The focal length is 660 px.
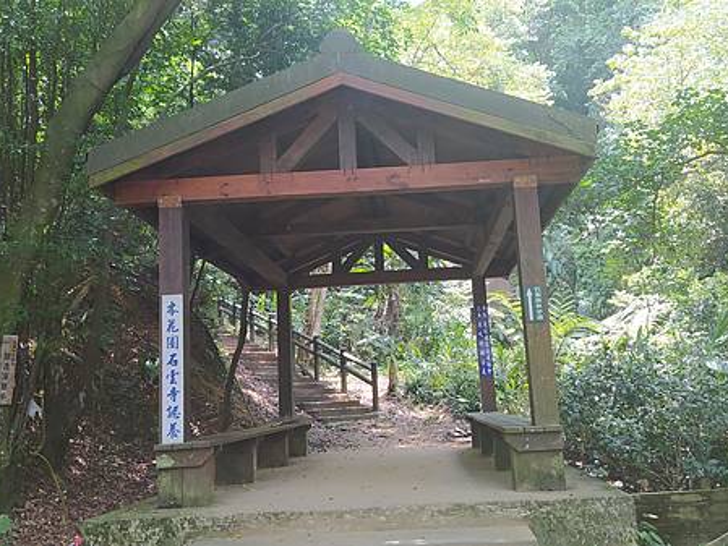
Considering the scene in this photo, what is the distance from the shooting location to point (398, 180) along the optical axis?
5.26 meters

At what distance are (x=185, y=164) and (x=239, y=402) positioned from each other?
6498mm

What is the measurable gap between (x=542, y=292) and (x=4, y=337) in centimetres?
417

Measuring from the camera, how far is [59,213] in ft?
20.3

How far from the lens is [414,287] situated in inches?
673

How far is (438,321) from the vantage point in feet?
55.6

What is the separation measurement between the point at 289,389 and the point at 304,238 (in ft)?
7.48

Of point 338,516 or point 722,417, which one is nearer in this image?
point 338,516

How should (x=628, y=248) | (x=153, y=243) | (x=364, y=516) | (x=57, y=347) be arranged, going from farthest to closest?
1. (x=628, y=248)
2. (x=153, y=243)
3. (x=57, y=347)
4. (x=364, y=516)

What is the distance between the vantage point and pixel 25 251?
17.4 ft

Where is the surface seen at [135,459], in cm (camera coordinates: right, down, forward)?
(-278, 227, 815)

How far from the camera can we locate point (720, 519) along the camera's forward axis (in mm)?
5444

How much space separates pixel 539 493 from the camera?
464 cm

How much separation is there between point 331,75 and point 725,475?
4971 millimetres

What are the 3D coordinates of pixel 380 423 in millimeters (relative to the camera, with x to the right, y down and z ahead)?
(321, 2930, 12795)

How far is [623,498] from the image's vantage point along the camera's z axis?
4362 mm

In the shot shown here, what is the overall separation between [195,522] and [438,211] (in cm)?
459

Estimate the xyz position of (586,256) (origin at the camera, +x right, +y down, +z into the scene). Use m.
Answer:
(6.30, -0.46, 18.42)

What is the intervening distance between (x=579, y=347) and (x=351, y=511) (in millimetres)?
7168

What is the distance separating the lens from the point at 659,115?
13.7m

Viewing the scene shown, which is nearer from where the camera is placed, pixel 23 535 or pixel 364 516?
pixel 364 516

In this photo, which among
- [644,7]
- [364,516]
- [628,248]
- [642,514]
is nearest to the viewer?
[364,516]

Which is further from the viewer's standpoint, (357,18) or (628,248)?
(628,248)
